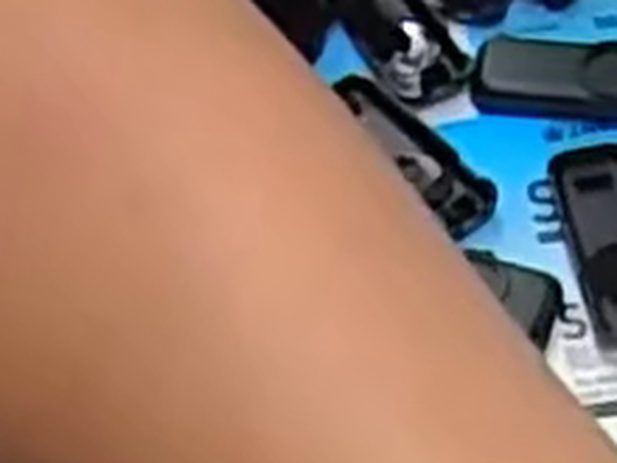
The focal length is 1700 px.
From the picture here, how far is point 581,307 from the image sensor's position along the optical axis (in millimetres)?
321

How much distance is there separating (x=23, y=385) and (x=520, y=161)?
0.129 m

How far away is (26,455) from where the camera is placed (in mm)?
262

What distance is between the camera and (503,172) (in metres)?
0.340

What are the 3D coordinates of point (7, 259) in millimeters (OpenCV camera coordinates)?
(-43, 4, 244)

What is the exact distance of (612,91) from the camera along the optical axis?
34.9 cm

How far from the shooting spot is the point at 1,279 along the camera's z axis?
24.6 cm

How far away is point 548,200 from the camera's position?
338 mm

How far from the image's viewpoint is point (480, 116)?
35.3 centimetres

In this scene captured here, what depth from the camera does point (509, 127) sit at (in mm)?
349

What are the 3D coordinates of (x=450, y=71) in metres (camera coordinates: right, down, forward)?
(0.030, -0.033, 0.357)

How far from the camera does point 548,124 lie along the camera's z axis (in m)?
0.348

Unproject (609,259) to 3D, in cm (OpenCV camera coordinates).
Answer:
(5.8, 0.5, 32.8)
